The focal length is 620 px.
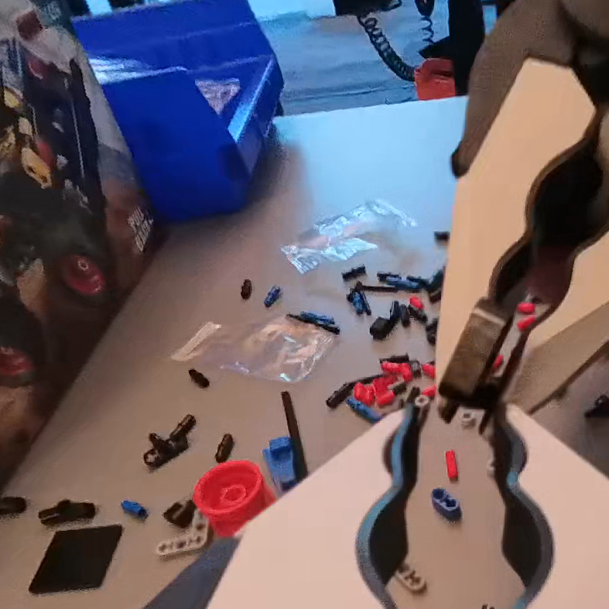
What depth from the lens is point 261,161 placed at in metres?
0.630

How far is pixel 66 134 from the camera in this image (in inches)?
17.61

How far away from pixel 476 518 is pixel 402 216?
0.922ft

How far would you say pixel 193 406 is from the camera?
1.203ft

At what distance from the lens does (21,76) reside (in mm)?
421

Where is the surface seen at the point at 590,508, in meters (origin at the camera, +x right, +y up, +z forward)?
(0.044, -0.031, 0.088)

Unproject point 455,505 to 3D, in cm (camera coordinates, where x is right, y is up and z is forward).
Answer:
(6.1, -8.3, 24.6)

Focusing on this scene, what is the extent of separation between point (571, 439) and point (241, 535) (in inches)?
8.61

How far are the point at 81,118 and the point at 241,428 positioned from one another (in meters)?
0.229

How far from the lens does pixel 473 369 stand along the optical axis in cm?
14.4

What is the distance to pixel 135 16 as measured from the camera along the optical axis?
688mm

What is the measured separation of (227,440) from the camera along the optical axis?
327 millimetres

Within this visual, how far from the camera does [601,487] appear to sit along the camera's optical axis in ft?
0.302

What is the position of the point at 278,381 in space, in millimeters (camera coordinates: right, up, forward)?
(-14, -45, 363)

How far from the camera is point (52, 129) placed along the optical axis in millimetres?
437
